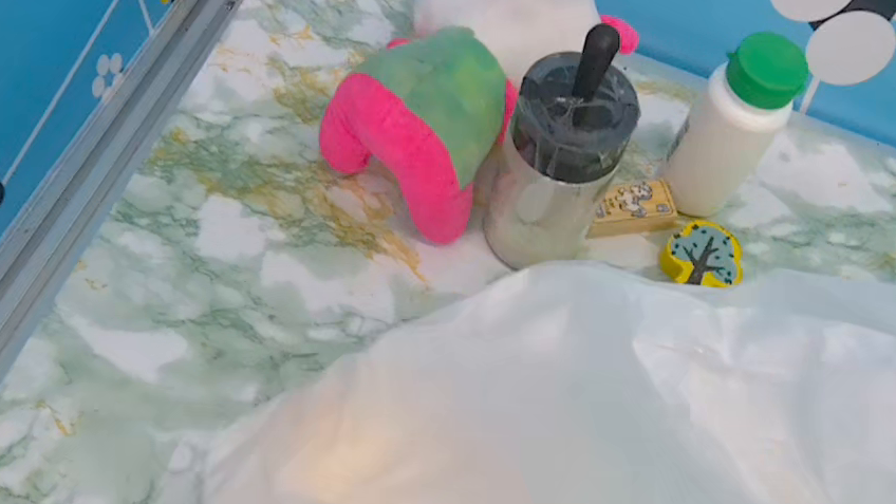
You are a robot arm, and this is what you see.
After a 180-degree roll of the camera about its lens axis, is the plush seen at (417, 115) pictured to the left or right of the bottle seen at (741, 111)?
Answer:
right
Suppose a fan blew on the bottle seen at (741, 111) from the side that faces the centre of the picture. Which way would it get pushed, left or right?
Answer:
right
